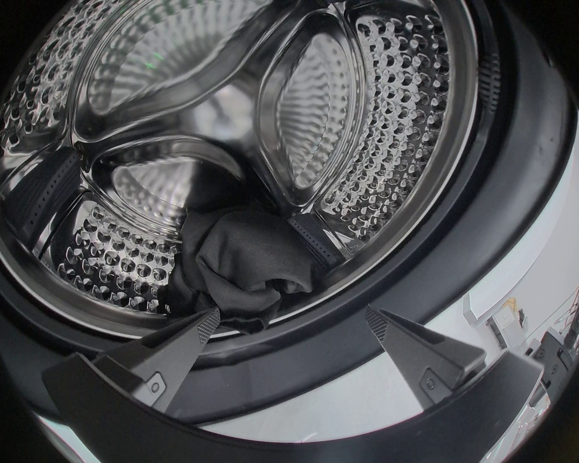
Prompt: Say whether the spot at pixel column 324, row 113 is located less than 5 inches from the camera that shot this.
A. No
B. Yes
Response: A

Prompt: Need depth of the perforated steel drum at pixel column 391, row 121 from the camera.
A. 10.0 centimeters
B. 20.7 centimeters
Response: B

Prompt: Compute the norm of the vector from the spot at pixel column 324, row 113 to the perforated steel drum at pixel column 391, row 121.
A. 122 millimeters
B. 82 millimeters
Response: A

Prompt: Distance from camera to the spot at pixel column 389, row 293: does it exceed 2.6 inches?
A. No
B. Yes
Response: B

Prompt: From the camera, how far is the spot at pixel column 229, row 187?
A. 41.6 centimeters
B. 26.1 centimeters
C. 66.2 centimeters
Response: B

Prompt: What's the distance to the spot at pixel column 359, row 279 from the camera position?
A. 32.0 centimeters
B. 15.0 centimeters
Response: B

